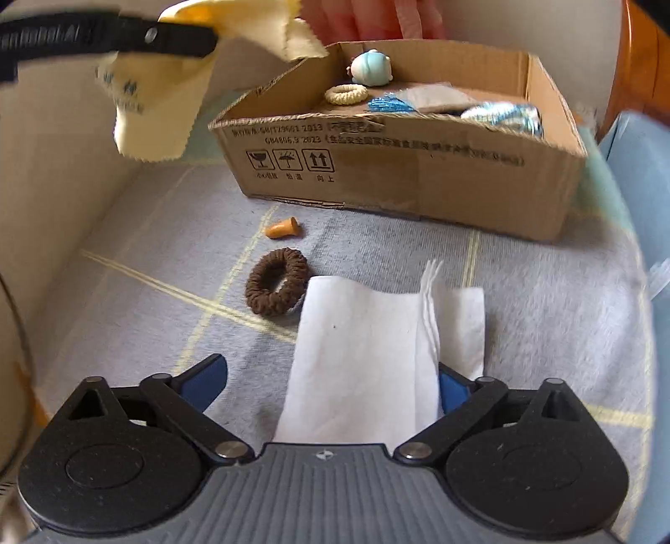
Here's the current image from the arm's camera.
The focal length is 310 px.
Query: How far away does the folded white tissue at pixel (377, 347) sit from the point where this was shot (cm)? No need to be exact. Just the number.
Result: 14
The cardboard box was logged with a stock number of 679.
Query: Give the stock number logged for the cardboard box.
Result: 679
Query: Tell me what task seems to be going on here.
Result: A gripper seems to be handling a folded white tissue on a cloth-covered surface.
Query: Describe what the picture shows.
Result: A gripper with black jaws reaches towards a folded white tissue on a grey cloth with yellow lines, near a brown fuzzy ring, a small orange piece and an open cardboard box holding small items, while another black tool holds a yellow cloth at the upper left.
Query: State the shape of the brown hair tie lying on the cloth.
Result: A round ring
